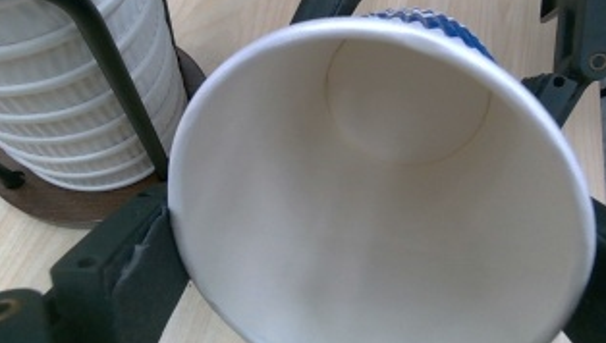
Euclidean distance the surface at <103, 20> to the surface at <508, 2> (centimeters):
28
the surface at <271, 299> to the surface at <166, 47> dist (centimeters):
11
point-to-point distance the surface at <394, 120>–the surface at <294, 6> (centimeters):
15
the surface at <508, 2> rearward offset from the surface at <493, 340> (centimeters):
20
